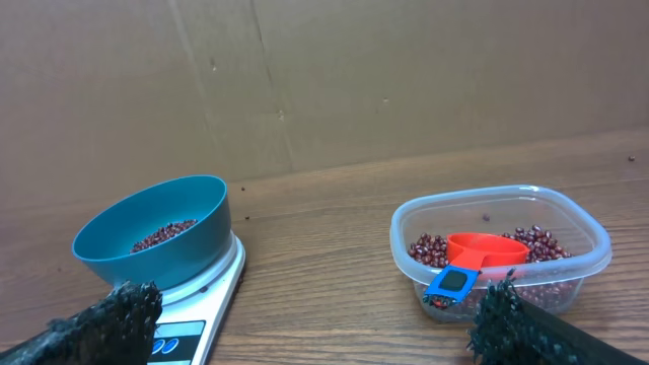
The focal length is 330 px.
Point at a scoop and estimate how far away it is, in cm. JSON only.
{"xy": [479, 249], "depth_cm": 27.5}
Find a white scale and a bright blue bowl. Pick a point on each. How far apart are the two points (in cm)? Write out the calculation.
White scale: at (197, 300), depth: about 34.3 cm
Bright blue bowl: at (188, 198), depth: about 44.8 cm
Offset in the image plane: about 11.4 cm
Depth offset = 44.8 - 34.3 = 10.5 cm
Total distance = sqrt(offset in the image plane^2 + depth offset^2) = sqrt(11.4^2 + 10.5^2) = 15.5 cm
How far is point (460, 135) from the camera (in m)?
0.580
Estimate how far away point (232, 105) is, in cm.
60.8
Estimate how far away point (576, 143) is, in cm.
52.6
